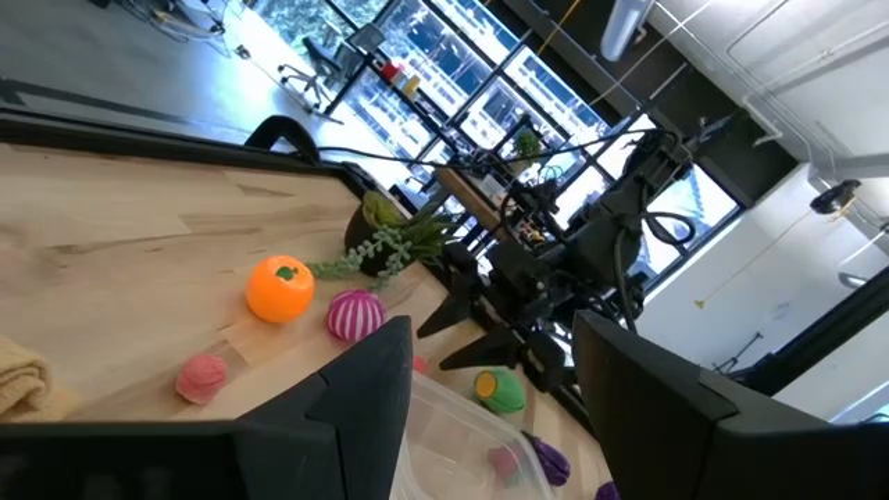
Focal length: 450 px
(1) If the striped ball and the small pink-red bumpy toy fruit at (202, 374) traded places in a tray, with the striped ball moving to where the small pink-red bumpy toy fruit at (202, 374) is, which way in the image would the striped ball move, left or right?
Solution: left
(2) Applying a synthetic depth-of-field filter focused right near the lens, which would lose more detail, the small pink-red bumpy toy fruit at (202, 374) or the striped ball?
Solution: the striped ball
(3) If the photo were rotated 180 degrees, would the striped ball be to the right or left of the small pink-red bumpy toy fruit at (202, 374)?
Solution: left
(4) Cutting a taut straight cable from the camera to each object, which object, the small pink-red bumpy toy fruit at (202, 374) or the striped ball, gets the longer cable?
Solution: the striped ball
